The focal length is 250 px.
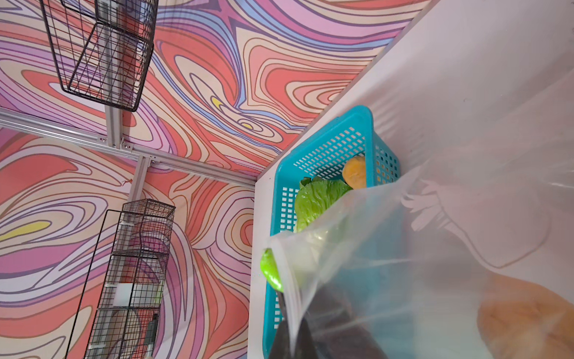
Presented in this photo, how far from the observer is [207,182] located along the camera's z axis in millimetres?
902

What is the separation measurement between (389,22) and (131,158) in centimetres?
78.9

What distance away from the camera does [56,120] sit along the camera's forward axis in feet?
2.365

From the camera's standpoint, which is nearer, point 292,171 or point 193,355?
point 292,171

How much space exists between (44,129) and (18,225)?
0.833ft

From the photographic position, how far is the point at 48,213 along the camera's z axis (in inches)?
25.81

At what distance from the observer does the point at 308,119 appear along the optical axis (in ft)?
2.265

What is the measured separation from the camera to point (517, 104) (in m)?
0.269

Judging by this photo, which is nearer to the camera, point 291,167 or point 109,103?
point 109,103

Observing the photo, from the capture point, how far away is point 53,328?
0.574 meters

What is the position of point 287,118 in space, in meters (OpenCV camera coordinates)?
(0.002, -0.156, 0.692)

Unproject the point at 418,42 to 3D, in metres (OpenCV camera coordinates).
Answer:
(0.218, -0.211, 0.413)

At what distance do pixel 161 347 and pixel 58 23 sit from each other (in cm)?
73.1

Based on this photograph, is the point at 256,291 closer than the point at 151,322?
No

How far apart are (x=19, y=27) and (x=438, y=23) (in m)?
0.763

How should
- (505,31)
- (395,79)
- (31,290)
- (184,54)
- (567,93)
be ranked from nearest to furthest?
(567,93) < (505,31) < (395,79) < (184,54) < (31,290)

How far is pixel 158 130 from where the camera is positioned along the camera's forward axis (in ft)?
2.502

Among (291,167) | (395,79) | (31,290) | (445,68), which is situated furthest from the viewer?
(31,290)

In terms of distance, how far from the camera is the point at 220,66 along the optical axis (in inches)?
22.28

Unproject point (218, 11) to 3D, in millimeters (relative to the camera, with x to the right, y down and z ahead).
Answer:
(-125, -287, 469)

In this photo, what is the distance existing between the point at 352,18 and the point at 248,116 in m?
0.343

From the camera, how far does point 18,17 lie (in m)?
0.489

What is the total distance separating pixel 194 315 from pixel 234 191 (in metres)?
0.404
